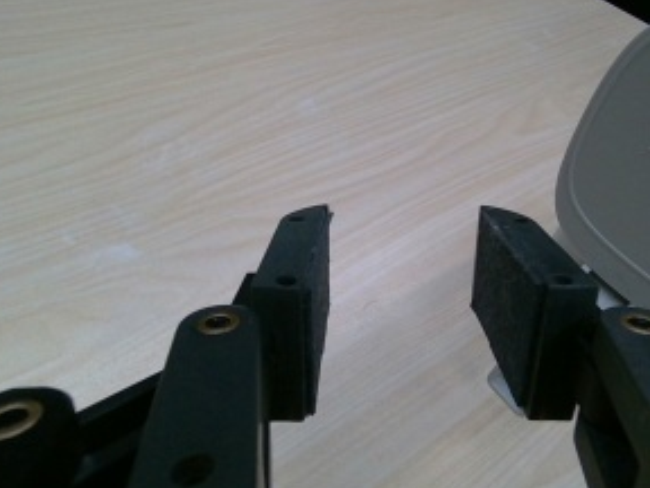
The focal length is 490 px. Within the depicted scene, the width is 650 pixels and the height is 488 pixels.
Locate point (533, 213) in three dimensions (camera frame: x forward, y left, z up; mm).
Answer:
(308, -136, 20)

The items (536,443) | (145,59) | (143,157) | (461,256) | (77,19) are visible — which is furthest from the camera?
(77,19)

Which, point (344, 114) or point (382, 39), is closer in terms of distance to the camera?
point (344, 114)

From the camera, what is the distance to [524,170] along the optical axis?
13.21 inches

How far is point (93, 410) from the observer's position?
71 millimetres

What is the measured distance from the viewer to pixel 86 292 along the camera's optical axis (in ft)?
0.82

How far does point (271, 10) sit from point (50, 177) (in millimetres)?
257

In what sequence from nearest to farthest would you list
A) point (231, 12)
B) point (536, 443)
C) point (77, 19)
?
point (536, 443) → point (77, 19) → point (231, 12)

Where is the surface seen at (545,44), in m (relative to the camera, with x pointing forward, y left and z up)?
(0.461, -0.215, 0.196)

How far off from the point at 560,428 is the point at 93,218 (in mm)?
265

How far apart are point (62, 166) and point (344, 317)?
19.3 cm

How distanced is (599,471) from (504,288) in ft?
0.12

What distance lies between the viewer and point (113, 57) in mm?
383

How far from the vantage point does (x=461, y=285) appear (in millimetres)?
268

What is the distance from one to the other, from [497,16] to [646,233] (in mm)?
431

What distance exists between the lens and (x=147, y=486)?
0.164 ft

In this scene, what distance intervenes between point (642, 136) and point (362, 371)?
0.15 metres

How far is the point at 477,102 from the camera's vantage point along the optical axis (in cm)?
38.6

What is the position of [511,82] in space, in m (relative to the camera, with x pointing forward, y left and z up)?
(0.410, -0.161, 0.140)

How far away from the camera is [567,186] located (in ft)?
0.50

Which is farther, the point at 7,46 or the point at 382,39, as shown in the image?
the point at 382,39

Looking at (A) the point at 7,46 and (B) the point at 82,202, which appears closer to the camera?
(B) the point at 82,202

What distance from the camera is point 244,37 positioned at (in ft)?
1.37
